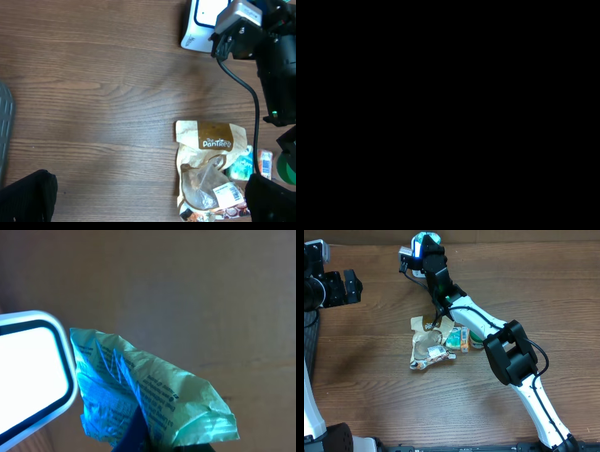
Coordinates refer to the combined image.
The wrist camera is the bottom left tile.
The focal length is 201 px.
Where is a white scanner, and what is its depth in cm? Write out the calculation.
Pixel: (17, 371)
Edge pixels: (26, 311), (26, 437)
Apparent size = 437 - 311 = 126 px
Real size ~ 8.9 cm
Depth = focal length * real size / apparent size = 201 * 8.9 / 126 = 14.2 cm
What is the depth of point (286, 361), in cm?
22.3
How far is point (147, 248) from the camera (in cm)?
21.2
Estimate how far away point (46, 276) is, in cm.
22.8
